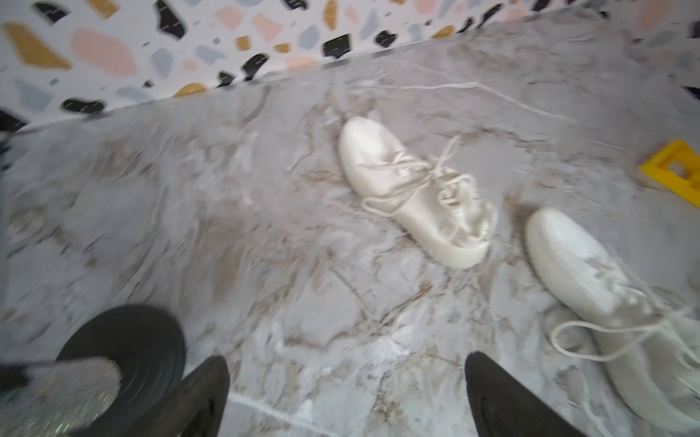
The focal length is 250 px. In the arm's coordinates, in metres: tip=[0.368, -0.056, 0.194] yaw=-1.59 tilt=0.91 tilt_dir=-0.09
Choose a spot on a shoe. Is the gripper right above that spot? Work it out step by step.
Shoe: pixel (416, 192)
Going straight down, the gripper lands at: (330, 356)
Offset right in the image ≈ 0.094 m
Offset up in the image ≈ 0.160 m
Image right, in the arm's axes = (cos(yaw), sin(yaw)) = (cos(-1.59), sin(-1.59)) = (-0.019, -1.000)
Image up, in the arm's axes = (-sin(yaw), cos(yaw)) = (1.000, -0.019)
Move = offset right × image right + offset up × image up = 0.094 × (-0.019, -1.000) + 0.160 × (1.000, -0.019) = (0.158, -0.097) m
New position = tip + move = (0.368, -0.056) + (0.158, -0.097) = (0.526, -0.153) m
Length of the move = √(0.158² + (-0.097)²) = 0.185 m
Lined up (within 0.02 m)? 0.185 ≥ 0.02, so no
